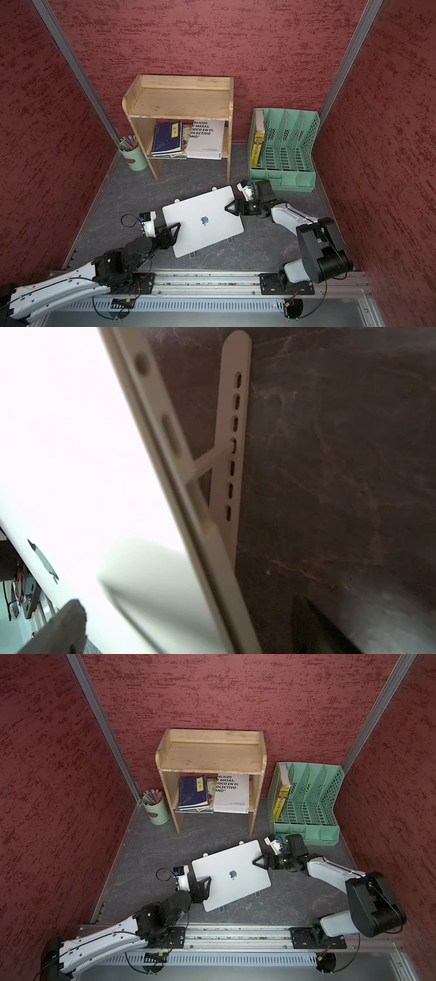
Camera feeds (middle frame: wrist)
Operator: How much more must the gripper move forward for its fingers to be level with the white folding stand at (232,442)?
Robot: ~4.1 inches
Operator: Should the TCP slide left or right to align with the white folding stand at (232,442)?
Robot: right
